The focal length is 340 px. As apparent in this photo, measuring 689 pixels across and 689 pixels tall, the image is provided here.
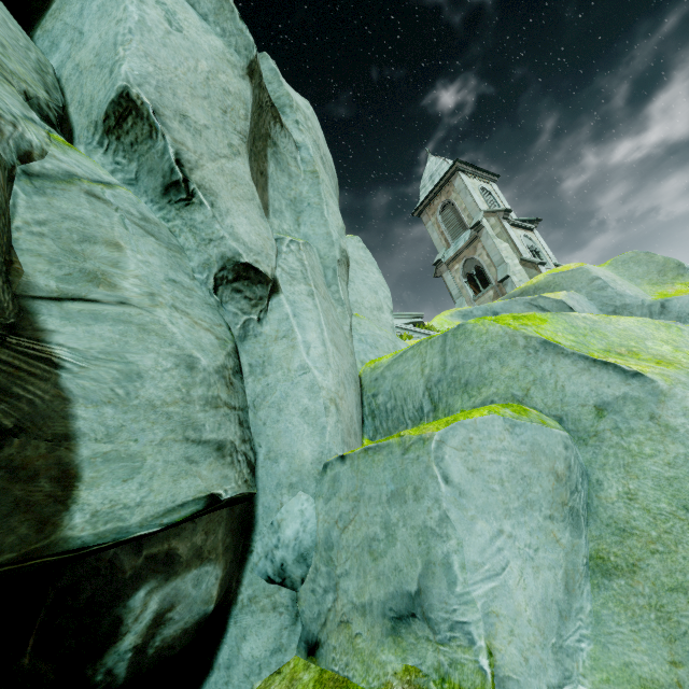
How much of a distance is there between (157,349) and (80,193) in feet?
2.75

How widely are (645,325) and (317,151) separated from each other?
14.1ft

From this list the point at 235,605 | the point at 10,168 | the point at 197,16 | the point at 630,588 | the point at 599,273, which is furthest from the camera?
the point at 599,273

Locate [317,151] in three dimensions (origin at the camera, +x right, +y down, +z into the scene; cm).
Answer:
(-38, -270, 482)

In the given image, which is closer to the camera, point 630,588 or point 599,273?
point 630,588

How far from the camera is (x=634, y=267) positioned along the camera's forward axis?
15133 mm

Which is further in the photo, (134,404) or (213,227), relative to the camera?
(213,227)

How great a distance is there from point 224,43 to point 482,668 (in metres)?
4.21

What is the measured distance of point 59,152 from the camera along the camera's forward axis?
1.67 metres

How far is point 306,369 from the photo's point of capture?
7.84 feet

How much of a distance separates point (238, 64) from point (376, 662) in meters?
4.07

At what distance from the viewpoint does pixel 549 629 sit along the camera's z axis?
1464mm

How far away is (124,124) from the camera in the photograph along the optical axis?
2.14m

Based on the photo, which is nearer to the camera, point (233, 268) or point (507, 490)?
point (507, 490)

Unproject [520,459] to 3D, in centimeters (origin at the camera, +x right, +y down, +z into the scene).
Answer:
(88, 57, 172)

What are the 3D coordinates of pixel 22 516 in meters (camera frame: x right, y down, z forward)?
(-1.18, 0.63, 1.26)

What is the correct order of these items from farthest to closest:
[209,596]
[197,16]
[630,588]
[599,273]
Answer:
[599,273]
[197,16]
[209,596]
[630,588]

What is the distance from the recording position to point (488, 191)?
2892cm

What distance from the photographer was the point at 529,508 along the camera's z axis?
5.50 feet

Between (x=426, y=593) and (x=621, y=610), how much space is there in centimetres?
89

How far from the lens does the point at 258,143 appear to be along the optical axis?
359 centimetres

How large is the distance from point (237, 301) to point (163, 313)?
0.66 metres

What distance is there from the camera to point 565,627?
152cm
